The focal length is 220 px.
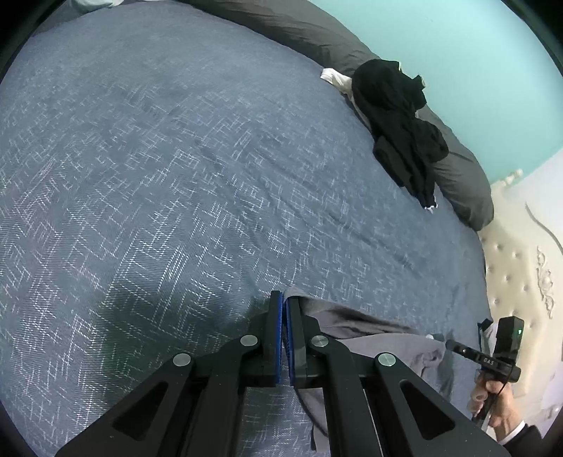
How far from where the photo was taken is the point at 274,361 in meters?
0.07

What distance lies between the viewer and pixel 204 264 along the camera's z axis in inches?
5.39

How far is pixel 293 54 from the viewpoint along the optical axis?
46.3 cm

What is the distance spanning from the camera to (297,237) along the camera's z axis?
194mm

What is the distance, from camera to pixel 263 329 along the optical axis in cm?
9.0

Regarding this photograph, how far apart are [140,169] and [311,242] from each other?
161 millimetres

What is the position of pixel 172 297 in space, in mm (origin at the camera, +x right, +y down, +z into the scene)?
(-67, 36, 117)

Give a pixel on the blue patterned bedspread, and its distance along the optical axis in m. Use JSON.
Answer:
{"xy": [175, 158], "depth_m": 0.153}

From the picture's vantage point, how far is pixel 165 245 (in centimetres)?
12.6

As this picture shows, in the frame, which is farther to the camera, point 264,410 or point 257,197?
point 257,197

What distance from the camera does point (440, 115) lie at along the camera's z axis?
731 millimetres

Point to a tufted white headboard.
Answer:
(517, 266)

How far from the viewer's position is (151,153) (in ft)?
0.46

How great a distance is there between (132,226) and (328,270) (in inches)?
6.57

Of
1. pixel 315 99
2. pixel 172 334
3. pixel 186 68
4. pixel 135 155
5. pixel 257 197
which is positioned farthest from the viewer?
pixel 315 99

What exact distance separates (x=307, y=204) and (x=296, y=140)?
4.03 inches

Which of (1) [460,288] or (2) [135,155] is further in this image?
(1) [460,288]

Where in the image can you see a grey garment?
(383,341)

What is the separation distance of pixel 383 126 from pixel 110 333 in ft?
1.98

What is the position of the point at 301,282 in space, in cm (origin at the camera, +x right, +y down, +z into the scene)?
(1.5, 3.5, 17.7)
